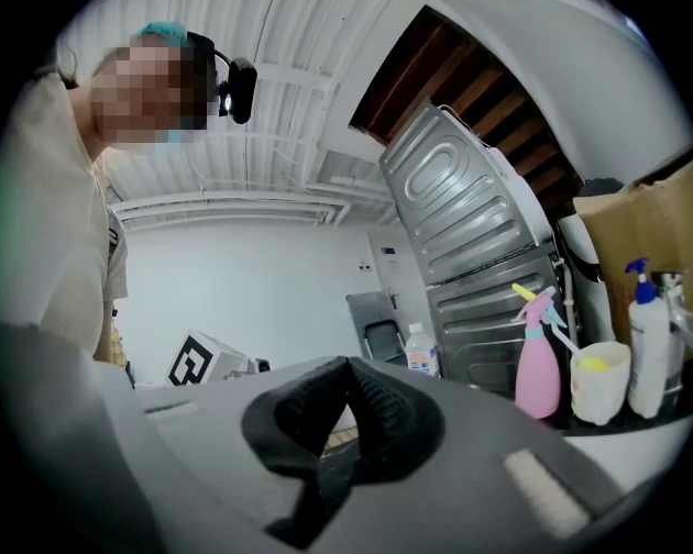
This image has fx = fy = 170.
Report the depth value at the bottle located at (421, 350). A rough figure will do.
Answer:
about 33 cm
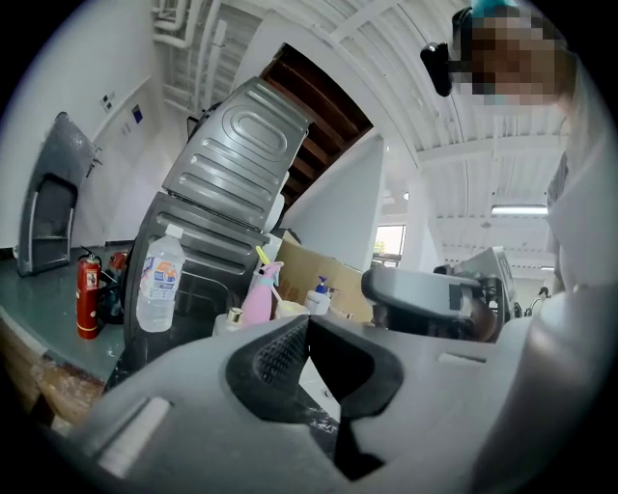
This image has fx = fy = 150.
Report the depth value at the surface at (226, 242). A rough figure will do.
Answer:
about 58 cm
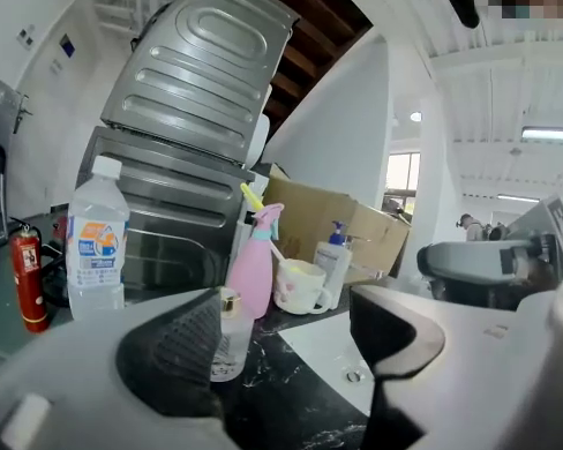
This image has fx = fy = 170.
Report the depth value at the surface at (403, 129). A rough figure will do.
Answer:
about 211 cm
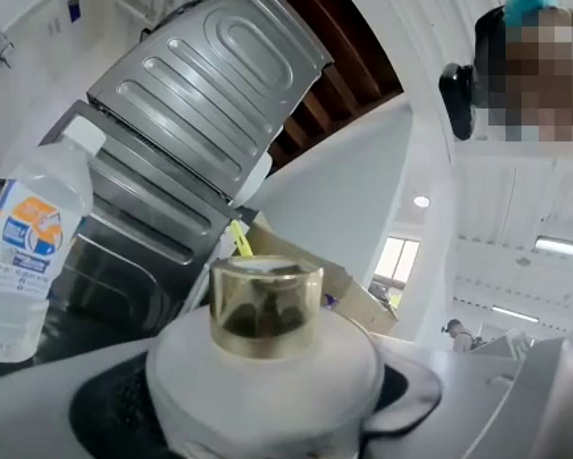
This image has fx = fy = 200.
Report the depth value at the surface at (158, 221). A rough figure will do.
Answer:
about 44 cm
